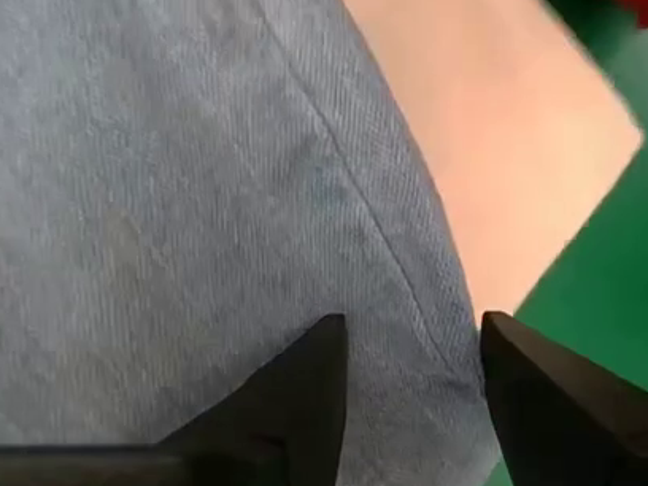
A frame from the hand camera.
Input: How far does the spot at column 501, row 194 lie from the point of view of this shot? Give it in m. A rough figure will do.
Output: ~0.15 m
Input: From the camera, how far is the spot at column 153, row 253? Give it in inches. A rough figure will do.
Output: ~4 in
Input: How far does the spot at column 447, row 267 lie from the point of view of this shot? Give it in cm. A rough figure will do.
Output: ~11 cm
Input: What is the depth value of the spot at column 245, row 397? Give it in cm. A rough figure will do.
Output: ~7 cm
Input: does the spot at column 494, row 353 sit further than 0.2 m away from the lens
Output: Nope
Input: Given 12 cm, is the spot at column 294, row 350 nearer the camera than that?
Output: Yep
